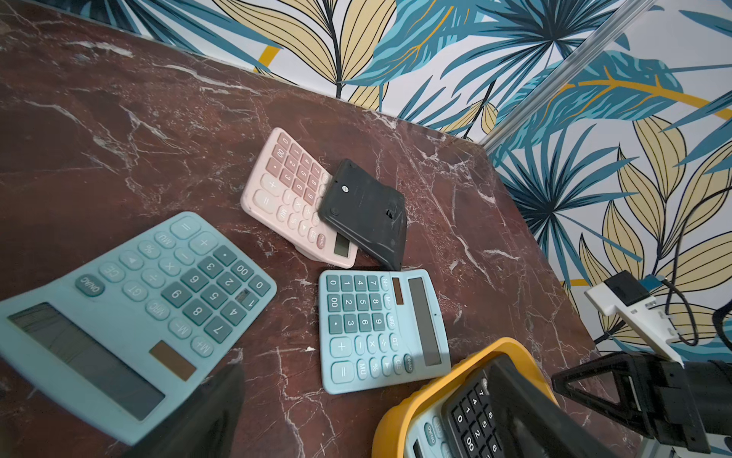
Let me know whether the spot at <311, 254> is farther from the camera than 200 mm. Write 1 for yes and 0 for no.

1

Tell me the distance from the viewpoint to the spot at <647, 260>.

About 545 mm from the camera.

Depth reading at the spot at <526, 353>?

It's roughly 331 mm from the lens.

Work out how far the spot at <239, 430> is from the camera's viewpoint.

It's 210 mm away.

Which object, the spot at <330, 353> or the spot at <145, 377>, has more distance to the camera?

the spot at <330, 353>

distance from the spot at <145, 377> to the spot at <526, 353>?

Around 395 mm, point to point.

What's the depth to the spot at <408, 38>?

Looks like 490 mm.

